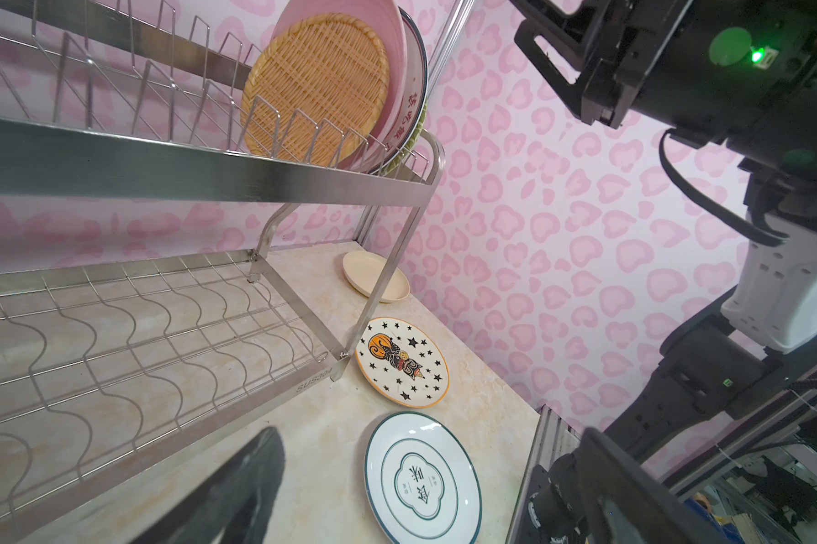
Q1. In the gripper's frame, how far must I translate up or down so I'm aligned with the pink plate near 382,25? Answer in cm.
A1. 15.8 cm up

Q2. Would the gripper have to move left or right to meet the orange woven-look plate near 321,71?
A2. left

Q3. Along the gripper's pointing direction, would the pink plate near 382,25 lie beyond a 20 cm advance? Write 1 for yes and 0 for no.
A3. 1

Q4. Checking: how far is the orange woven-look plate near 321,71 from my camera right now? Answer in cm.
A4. 34.4 cm

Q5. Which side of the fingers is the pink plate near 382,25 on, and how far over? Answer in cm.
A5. 4.2 cm to the left

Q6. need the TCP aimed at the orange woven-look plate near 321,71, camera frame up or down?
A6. up

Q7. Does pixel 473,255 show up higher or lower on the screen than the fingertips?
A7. higher

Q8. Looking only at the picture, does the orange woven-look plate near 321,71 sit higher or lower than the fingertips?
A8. higher

